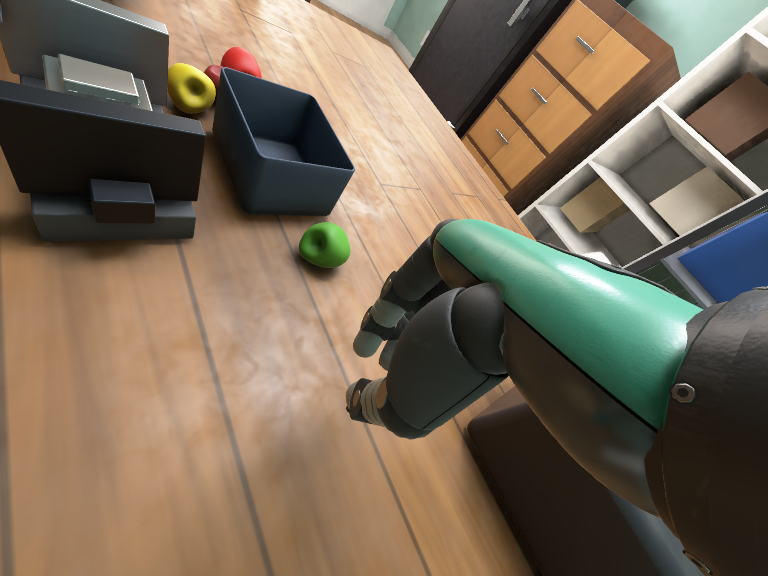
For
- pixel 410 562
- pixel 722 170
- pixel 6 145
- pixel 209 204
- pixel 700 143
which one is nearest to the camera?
pixel 6 145

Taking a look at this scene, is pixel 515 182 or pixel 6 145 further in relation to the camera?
pixel 515 182

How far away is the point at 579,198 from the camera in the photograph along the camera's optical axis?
2.198 m

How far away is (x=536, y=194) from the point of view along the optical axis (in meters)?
2.594

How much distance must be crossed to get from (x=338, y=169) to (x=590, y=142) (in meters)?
2.544

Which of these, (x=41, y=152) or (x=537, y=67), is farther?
(x=537, y=67)

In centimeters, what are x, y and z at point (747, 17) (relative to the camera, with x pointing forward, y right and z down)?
(207.8, 251.0, -186.8)

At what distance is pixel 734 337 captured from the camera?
50 millimetres

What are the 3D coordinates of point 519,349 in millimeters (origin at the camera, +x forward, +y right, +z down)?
(80, 36, 16)

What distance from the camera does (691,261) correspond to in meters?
1.014

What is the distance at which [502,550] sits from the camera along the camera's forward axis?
32.3 centimetres

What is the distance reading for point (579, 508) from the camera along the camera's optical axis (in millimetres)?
284

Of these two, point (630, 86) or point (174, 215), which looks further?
point (630, 86)

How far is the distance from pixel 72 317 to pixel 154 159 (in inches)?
5.62

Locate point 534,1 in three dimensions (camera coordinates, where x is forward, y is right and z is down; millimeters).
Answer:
(2079, 1039, -1978)

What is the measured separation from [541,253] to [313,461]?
0.270 metres

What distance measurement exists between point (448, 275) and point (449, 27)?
3.334 metres

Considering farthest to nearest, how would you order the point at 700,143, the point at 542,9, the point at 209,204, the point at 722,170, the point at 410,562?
the point at 542,9, the point at 722,170, the point at 700,143, the point at 209,204, the point at 410,562

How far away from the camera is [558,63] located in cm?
200.4

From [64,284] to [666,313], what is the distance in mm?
369

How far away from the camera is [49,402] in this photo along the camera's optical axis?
0.207 meters

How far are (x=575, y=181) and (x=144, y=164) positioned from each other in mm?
2552

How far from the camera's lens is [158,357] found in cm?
25.3
